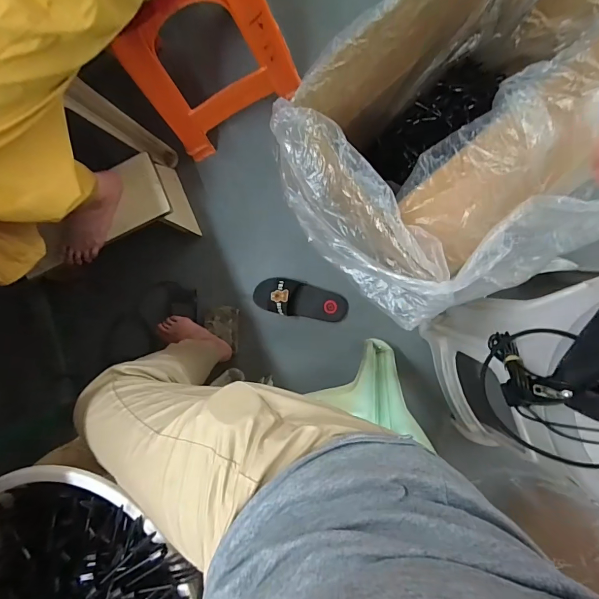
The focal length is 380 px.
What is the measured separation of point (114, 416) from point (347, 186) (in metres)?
0.41

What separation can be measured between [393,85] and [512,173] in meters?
0.28

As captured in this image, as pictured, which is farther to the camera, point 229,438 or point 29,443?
point 29,443

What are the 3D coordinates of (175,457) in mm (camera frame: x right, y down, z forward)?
(-128, 163, 387)

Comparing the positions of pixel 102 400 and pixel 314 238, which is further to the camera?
pixel 314 238

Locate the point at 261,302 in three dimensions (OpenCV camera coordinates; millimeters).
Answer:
(-95, 7, 941)

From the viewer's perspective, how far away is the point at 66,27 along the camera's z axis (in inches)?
16.93

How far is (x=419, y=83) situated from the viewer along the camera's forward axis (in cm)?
72.7

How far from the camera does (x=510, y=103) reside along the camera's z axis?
512mm

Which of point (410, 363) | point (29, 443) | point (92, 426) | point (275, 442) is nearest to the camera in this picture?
point (275, 442)

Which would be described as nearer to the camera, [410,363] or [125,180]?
[125,180]

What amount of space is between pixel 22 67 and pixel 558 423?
0.76m

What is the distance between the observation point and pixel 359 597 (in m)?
0.17

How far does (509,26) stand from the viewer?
64.4cm

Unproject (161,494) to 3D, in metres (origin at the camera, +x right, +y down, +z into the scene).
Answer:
(-0.145, 0.204, 0.394)

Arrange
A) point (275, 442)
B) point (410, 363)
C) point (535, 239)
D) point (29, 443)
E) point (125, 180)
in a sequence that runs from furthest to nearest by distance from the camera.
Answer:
point (29, 443) → point (410, 363) → point (125, 180) → point (535, 239) → point (275, 442)

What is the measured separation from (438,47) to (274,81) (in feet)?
1.16

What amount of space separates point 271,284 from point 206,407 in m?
0.57

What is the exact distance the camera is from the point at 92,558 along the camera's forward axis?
43.8cm

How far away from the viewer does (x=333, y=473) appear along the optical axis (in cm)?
31.8

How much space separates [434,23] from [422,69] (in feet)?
0.40

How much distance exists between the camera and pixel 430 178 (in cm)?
54.0

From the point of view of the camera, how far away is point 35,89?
0.46 meters
